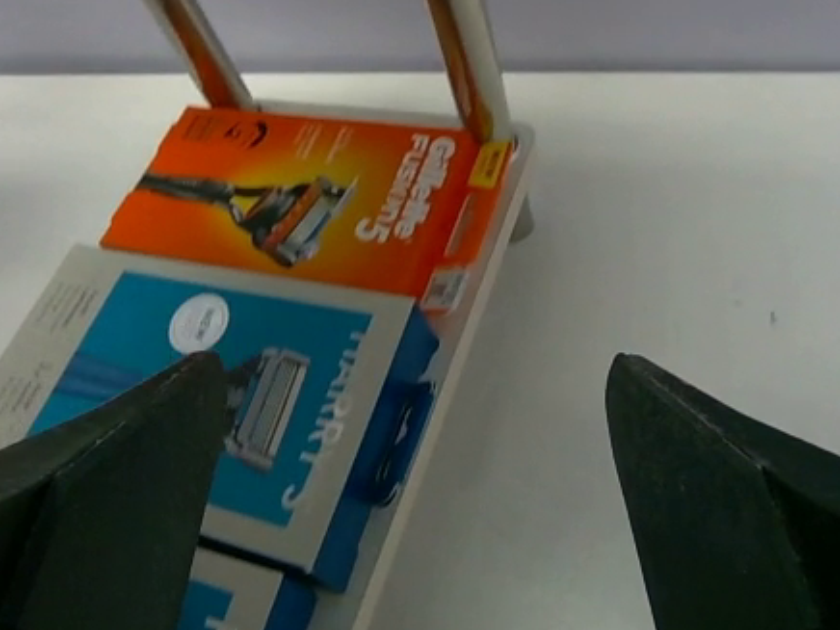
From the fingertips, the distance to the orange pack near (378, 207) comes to 21.2cm.
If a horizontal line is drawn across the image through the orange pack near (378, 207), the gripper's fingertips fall below it.
